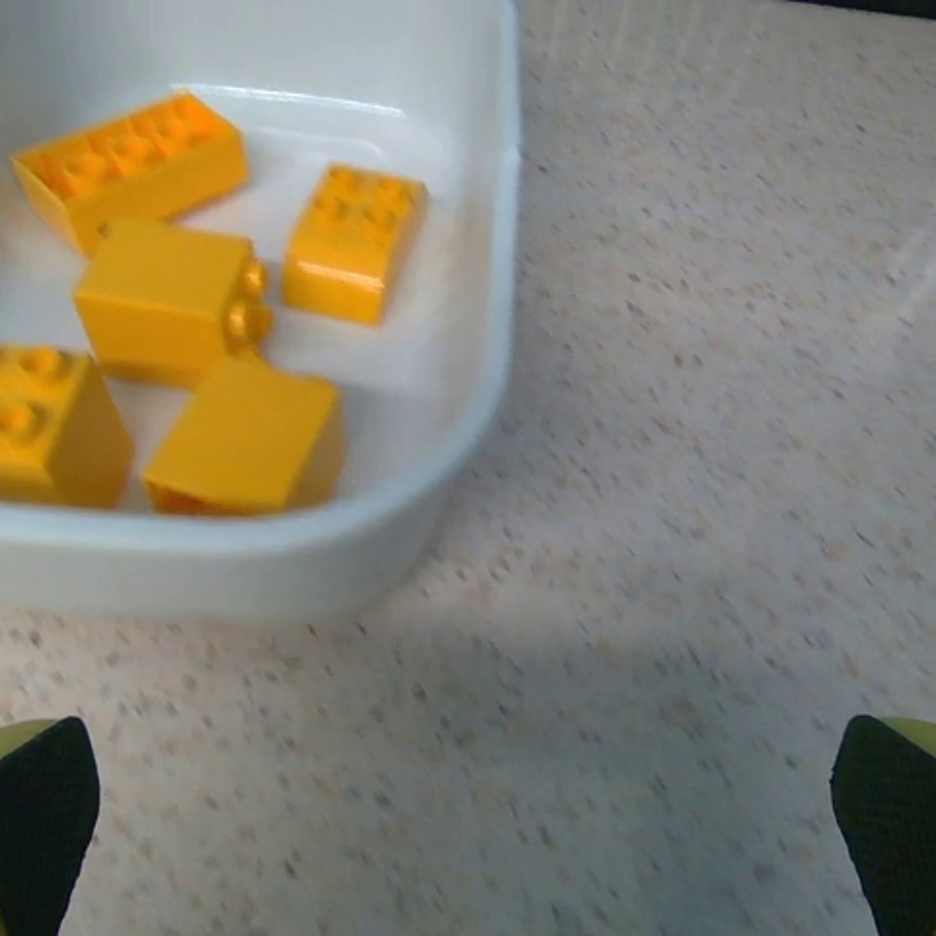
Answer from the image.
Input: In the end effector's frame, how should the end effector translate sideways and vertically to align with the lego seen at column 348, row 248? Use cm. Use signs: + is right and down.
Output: (-3.4, -3.2)
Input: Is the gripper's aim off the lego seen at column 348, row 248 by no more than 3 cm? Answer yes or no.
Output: No
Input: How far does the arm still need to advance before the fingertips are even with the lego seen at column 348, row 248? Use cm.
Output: 16.6
